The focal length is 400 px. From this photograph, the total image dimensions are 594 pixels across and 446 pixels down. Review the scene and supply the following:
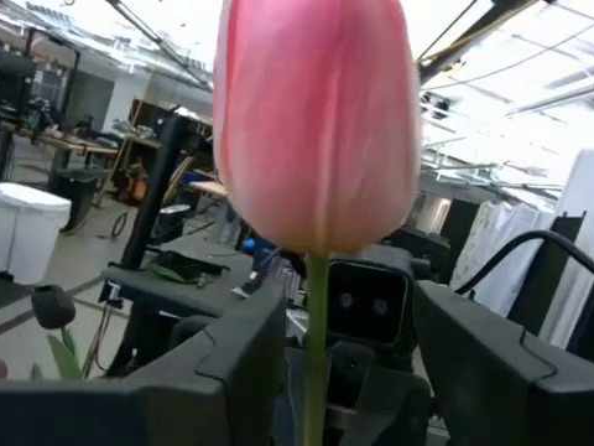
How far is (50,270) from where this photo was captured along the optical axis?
10.158ft

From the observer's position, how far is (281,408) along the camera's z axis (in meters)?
0.165

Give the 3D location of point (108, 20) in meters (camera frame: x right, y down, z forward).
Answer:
(-2.194, -2.358, 4.757)

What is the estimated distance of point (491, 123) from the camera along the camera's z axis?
4.525 m

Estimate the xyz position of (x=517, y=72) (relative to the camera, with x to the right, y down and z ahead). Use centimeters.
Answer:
(222.4, -151.4, 391.7)

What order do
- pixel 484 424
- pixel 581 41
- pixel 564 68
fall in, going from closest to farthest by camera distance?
1. pixel 484 424
2. pixel 581 41
3. pixel 564 68

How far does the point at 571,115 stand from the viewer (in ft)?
12.879

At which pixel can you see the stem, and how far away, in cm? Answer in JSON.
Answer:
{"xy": [317, 335], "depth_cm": 9.9}

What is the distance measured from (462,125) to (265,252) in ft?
14.415

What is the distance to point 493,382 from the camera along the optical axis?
66 mm

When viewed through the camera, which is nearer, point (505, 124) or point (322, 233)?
point (322, 233)

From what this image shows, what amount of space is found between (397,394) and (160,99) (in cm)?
543.6

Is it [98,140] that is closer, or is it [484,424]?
[484,424]

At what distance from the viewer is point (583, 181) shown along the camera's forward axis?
3.391 metres

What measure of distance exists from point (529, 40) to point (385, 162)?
4083 millimetres

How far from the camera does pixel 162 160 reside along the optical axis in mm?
990

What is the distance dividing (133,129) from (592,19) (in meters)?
4.825

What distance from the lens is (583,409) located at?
47mm
